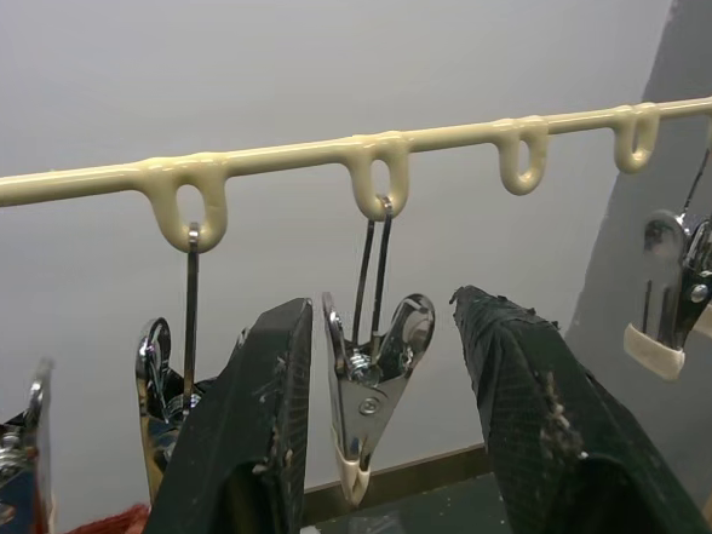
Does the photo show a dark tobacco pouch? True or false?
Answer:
False
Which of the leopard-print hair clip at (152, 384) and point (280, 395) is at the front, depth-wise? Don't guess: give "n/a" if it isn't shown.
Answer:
n/a
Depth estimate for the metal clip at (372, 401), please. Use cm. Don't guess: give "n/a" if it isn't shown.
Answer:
Approximately 15.1 cm.
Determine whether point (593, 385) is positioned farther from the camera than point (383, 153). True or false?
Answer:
False
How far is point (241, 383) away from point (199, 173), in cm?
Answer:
That's roughly 7.7 cm.
